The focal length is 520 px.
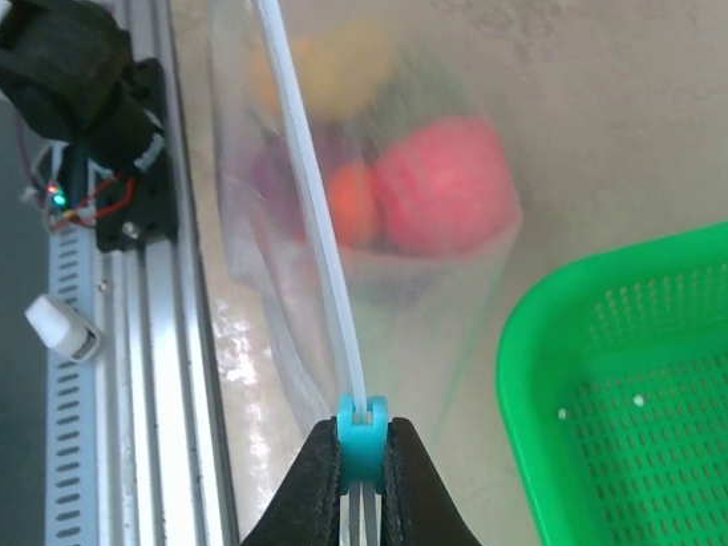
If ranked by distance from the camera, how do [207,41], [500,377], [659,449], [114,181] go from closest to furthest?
[500,377]
[659,449]
[114,181]
[207,41]

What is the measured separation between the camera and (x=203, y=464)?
355 millimetres

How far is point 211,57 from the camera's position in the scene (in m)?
0.496

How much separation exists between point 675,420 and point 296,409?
236 millimetres

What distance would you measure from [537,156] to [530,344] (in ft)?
0.640

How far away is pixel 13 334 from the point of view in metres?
0.424

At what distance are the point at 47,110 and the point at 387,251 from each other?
0.254 metres

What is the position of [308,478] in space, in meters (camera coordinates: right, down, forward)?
(-0.008, 0.028, 0.071)

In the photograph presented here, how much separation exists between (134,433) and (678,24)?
525 mm

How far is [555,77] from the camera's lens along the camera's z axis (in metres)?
0.422

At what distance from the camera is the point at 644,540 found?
0.295m

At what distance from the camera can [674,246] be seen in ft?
0.851

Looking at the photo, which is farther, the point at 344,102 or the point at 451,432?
the point at 344,102

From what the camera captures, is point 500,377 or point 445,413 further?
point 445,413

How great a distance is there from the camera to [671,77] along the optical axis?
40.4cm

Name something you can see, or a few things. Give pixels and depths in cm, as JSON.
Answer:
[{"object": "blue slider", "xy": [360, 429], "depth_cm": 8.8}]

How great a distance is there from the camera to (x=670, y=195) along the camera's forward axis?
370mm

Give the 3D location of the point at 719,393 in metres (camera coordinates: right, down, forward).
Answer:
(0.213, 0.072, 0.316)
